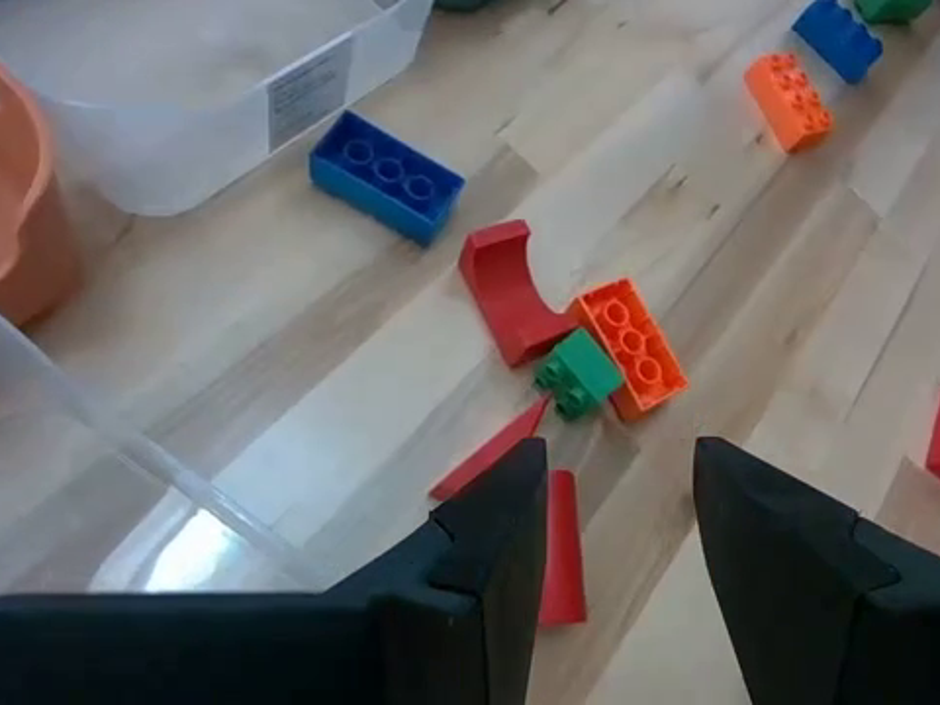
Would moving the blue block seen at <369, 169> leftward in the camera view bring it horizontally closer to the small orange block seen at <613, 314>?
No.
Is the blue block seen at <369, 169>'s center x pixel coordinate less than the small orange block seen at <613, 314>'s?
Yes.
